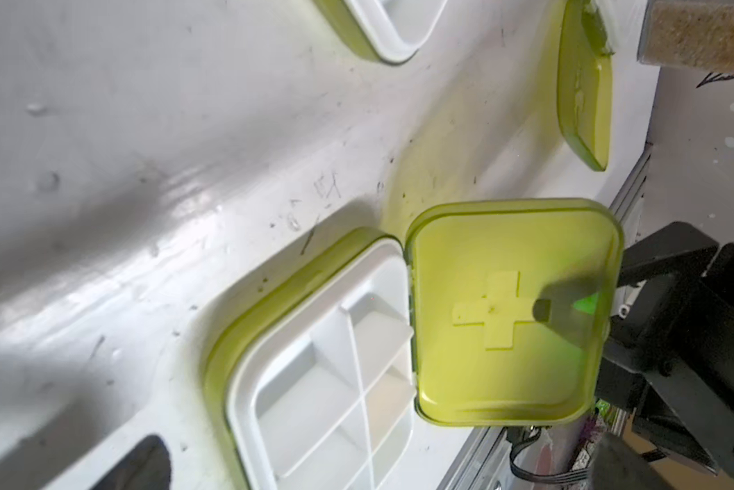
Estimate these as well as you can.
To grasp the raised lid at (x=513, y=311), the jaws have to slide right.
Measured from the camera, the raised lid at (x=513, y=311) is 16 centimeters away.
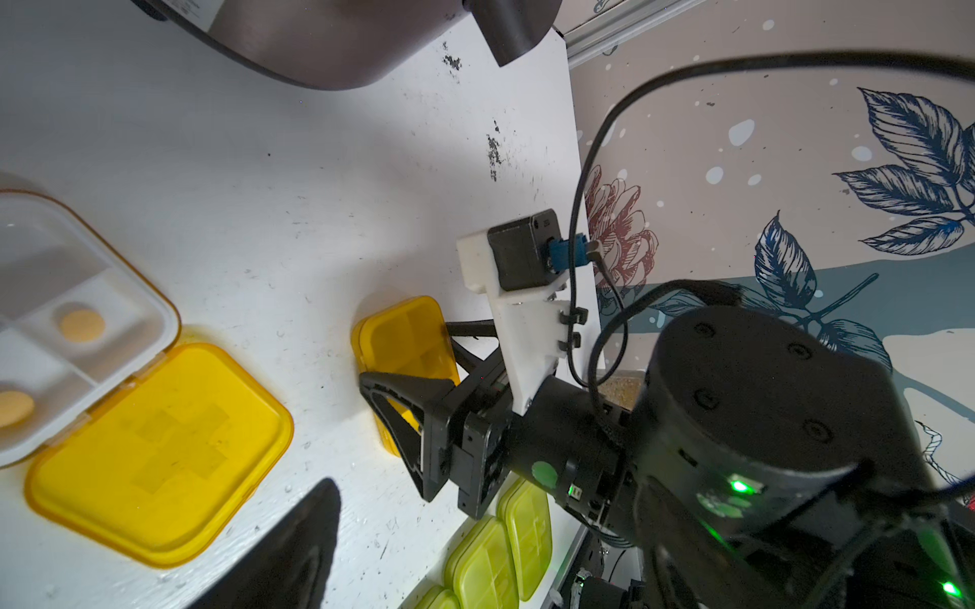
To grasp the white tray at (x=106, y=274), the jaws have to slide left.
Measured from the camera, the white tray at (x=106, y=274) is 13 centimeters away.
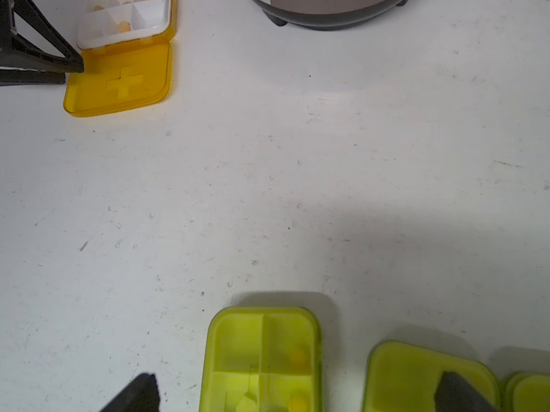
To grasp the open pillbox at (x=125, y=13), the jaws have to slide left.
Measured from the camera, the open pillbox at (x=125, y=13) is 31 centimeters away.
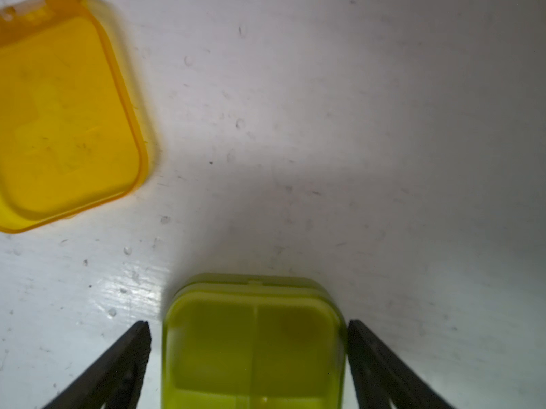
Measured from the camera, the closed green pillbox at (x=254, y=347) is 8 centimeters away.
